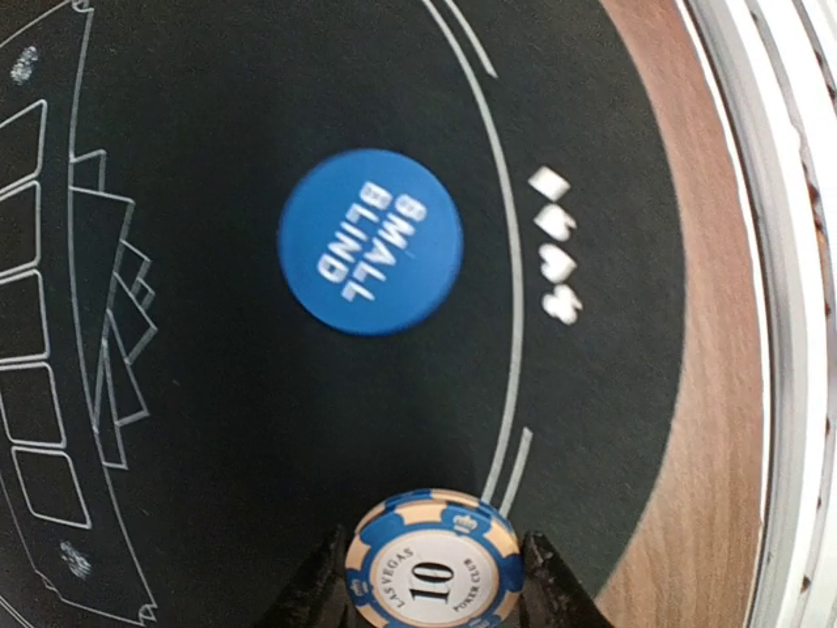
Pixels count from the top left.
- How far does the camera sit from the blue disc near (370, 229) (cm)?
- Approximately 11.1 centimeters.
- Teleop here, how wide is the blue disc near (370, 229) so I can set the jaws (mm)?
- 49 millimeters, roughly.
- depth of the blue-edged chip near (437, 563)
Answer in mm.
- About 84 millimeters from the camera.
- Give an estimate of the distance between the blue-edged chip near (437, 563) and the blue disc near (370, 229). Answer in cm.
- Roughly 8.1 centimeters in a straight line.
